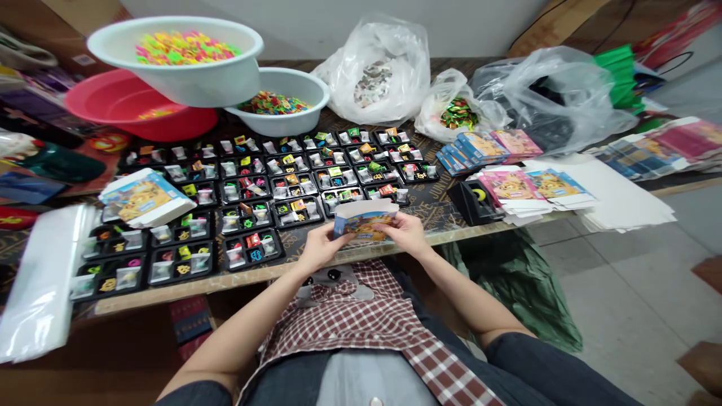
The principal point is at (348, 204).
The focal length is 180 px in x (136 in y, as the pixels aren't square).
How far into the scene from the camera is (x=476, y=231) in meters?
0.452

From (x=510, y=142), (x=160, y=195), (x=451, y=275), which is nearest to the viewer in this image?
(x=451, y=275)

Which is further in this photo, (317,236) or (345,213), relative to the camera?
(317,236)

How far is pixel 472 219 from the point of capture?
1.544ft

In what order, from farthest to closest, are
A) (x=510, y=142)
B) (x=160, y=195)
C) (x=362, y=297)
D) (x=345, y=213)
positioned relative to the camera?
(x=510, y=142), (x=160, y=195), (x=362, y=297), (x=345, y=213)

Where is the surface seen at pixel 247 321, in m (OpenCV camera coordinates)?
(-0.152, 0.233, 0.263)

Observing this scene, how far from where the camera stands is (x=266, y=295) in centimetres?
27.3

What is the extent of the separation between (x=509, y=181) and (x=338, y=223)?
50.8 centimetres

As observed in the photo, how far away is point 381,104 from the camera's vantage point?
1.920 ft

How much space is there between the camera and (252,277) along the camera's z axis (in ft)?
1.179

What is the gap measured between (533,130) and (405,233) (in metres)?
0.682

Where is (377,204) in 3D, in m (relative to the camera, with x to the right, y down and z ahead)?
(0.047, 0.000, 0.283)

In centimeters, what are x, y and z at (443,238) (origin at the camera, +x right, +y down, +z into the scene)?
(23.4, 11.2, 43.4)

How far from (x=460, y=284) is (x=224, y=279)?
442mm

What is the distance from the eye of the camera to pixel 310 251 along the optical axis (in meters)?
0.294

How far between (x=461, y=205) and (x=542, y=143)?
16.77 inches

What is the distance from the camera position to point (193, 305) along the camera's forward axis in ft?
2.569

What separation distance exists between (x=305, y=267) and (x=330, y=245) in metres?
0.060

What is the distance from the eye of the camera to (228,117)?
0.594 metres

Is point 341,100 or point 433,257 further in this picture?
point 341,100

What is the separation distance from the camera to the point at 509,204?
44.4 cm

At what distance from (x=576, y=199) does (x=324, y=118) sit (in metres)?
0.847

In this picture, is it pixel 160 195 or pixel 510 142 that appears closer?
pixel 160 195
